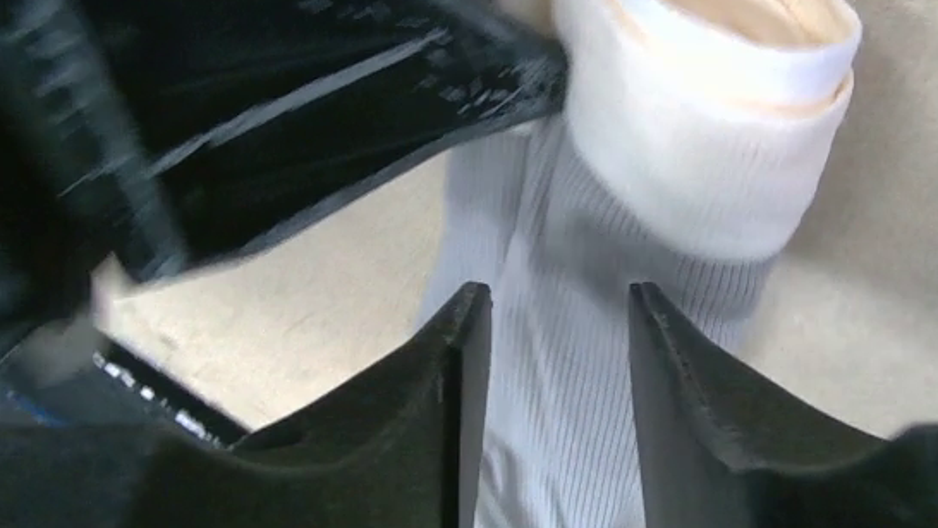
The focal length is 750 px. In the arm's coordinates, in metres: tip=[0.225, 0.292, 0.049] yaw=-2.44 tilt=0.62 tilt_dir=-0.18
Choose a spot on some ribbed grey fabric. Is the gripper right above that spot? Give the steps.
Ribbed grey fabric: pixel (545, 241)
Where the gripper would land: (594, 257)
Gap right in the image ≈ -0.012 m
Gap up in the image ≈ 0.001 m
Image right, in the arm's axes = (cos(yaw), sin(yaw)) = (cos(-2.44), sin(-2.44)) = (-0.764, -0.645)
Image up, in the arm's axes = (-sin(yaw), cos(yaw)) = (0.645, -0.764)
Move = gap right × image right + gap up × image up = -0.012 × (-0.764, -0.645) + 0.001 × (0.645, -0.764) = (0.010, 0.007) m
Target = tip + move = (0.225, 0.292) + (0.010, 0.007) = (0.235, 0.299) m
Length of the move = √(0.010² + 0.007²) = 0.012 m
Lined up (within 0.02 m)? 0.012 < 0.02, so yes
